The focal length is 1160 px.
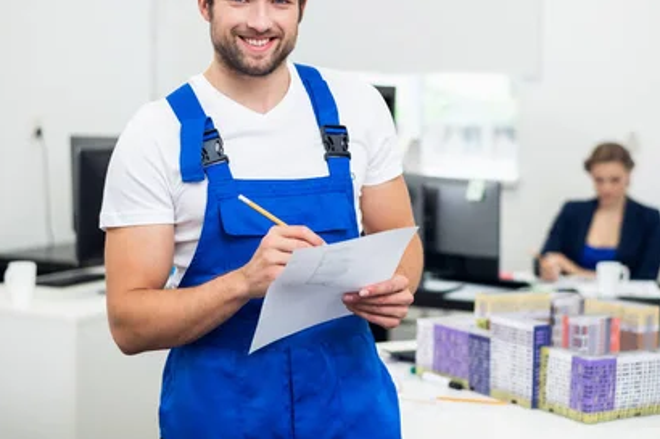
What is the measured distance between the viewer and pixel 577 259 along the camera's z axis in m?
5.23

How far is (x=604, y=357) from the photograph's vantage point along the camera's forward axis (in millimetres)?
2423

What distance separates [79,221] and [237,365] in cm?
207

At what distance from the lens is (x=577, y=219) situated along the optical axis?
523 cm

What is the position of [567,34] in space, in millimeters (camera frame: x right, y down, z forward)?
(1240, -967, 6015)

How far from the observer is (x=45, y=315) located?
11.0 feet

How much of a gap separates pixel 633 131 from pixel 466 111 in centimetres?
95

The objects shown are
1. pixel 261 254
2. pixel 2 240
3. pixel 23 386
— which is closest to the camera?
pixel 261 254

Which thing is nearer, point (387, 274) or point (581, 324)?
point (387, 274)

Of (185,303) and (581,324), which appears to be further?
(581,324)

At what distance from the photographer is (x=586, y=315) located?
8.83 ft

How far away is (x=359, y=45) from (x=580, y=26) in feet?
3.94

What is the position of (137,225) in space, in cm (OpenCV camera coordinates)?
(-28, 1, 169)

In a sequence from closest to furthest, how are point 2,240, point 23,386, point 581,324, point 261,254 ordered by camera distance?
1. point 261,254
2. point 581,324
3. point 23,386
4. point 2,240

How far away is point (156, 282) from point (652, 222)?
12.4ft

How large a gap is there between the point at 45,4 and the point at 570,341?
365 centimetres

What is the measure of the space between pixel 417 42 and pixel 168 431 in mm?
4749

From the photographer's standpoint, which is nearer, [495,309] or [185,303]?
[185,303]

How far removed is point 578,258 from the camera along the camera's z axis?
5215 mm

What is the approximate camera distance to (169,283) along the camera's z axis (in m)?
1.83

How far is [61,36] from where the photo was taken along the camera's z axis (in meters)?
5.60

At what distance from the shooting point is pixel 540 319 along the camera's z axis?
285 centimetres

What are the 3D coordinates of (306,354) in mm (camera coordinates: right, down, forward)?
(-34, 196, 1698)
